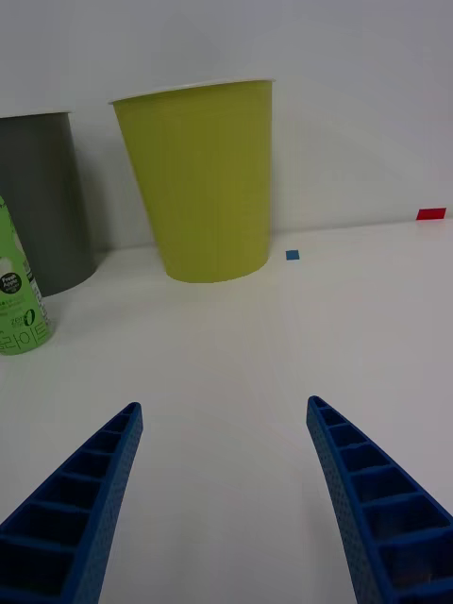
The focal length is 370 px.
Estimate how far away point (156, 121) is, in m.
0.392
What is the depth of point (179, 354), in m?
0.358
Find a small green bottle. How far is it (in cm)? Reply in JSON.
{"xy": [20, 287], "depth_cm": 37.1}
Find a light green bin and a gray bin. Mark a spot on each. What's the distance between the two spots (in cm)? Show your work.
Light green bin: at (203, 180), depth ~ 42.4 cm
Gray bin: at (42, 207), depth ~ 47.2 cm
Offset across the image ~ 21.0 cm
Depth offset = 47.2 - 42.4 = 4.8 cm
Straight-line distance = sqrt(offset across the image**2 + depth offset**2) = sqrt(21.0**2 + 4.8**2) = 21.5 cm
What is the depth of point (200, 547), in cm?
19.7
